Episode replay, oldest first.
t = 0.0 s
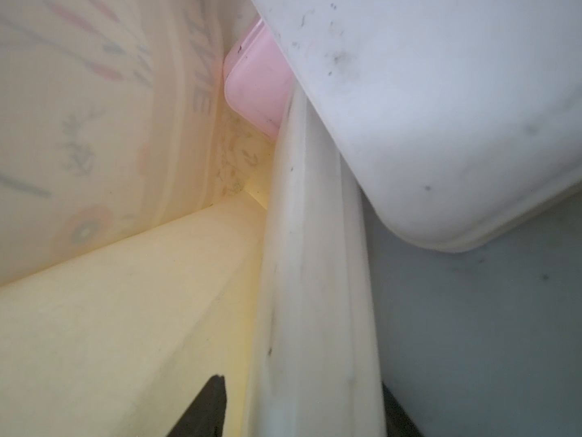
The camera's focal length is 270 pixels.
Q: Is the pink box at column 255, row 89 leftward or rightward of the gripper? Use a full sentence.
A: The pink box at column 255, row 89 is positioned to the gripper's left.
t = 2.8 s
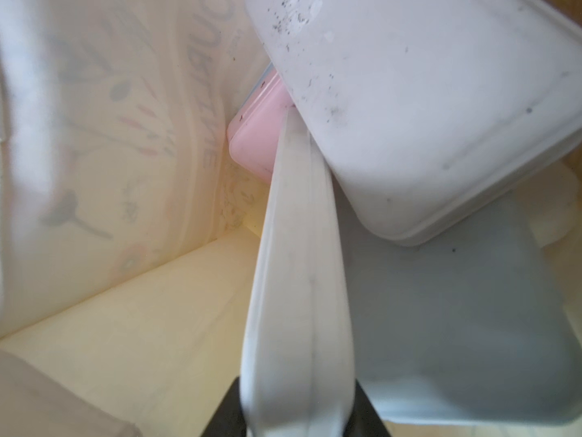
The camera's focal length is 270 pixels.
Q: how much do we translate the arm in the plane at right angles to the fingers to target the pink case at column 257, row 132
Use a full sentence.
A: The sideways and vertical offset from the gripper's axis to the pink case at column 257, row 132 is 2.6 centimetres to the left and 6.3 centimetres up.
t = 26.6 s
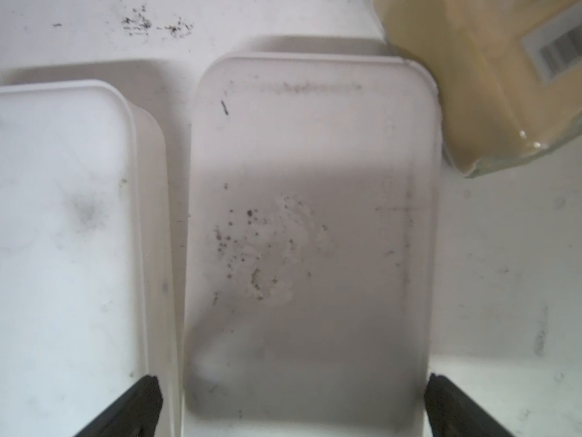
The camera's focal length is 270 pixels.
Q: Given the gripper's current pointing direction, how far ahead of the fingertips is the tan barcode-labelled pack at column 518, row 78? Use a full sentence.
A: The remaining forward travel before the fingers are even with the tan barcode-labelled pack at column 518, row 78 is 2.7 centimetres.
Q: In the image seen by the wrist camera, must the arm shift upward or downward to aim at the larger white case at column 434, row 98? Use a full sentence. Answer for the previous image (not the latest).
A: Seen from the hand camera, aiming at the larger white case at column 434, row 98 calls for a shift up.
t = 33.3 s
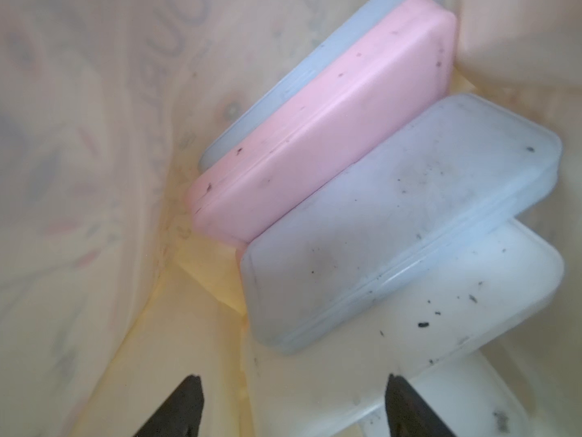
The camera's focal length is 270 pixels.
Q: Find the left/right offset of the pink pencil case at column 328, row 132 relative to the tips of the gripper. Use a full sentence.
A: The side-to-side move that centers the gripper on the pink pencil case at column 328, row 132 is 2.1 centimetres to the right.
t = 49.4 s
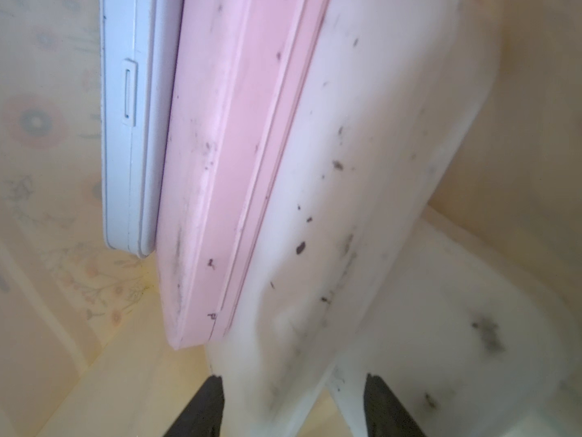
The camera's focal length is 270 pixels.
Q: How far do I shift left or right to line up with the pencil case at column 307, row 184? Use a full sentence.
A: The left/right gap between the gripper fingers and the pencil case at column 307, row 184 measures 0.4 centimetres to the right.
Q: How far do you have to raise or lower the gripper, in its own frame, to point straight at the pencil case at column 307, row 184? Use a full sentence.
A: The up/down move of the end effector in its own frame that lines it up with the pencil case at column 307, row 184 is 6.0 centimetres up.
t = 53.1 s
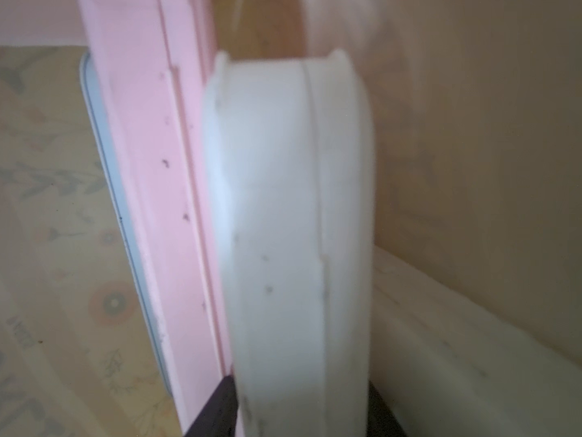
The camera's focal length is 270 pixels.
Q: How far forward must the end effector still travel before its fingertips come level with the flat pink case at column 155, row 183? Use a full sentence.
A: Moving straight along its axis, the tool tip reaches the level of the flat pink case at column 155, row 183 after 1.0 centimetres.
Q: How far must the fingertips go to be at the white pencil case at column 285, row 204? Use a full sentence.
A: The white pencil case at column 285, row 204 lies roughly 7.1 centimetres from the fingertips.
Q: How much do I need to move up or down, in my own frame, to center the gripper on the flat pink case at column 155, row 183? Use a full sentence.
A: In the gripper's frame, the flat pink case at column 155, row 183 sits relative to its pointing line, up or down, at 6.6 centimetres up.
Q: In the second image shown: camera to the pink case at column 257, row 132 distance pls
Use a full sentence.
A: From where the picture was taken, the pink case at column 257, row 132 is about 18.3 centimetres away.
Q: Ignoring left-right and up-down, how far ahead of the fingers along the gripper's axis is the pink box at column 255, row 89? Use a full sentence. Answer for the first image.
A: For the fingertips to be even with the pink box at column 255, row 89, the arm must advance 11.4 centimetres.
